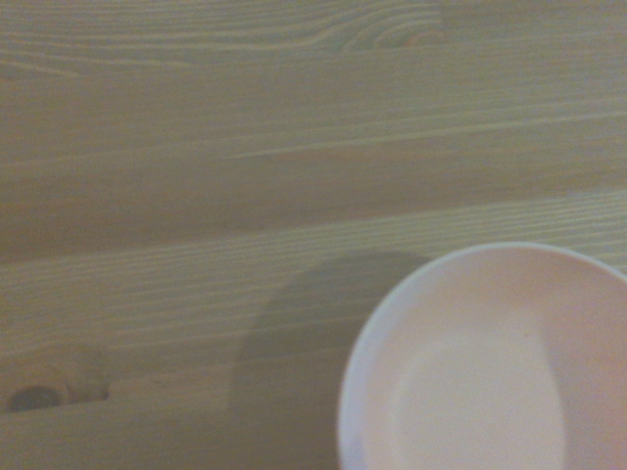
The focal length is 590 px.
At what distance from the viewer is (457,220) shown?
0.887 ft

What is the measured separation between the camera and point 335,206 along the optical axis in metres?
0.269

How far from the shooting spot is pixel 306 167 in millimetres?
274

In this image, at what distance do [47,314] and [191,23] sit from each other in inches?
6.13

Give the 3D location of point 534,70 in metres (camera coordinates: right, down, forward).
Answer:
(0.112, -0.086, 0.298)

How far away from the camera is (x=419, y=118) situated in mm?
285

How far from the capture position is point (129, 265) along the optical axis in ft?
0.843

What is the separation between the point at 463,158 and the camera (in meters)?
0.280

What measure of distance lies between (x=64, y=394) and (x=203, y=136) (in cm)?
12.6

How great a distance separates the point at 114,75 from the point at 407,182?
0.147m

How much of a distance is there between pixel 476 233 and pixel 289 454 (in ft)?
0.414

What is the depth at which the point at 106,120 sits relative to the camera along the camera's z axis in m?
0.276

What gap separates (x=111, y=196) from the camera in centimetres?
26.5

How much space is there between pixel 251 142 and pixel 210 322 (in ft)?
0.281

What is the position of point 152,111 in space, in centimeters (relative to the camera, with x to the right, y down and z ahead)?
(-7.4, -6.1, 27.8)

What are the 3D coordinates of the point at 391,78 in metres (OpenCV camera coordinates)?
(0.040, -0.080, 0.291)

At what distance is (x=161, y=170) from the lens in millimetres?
269

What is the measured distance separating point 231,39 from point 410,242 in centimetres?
13.4
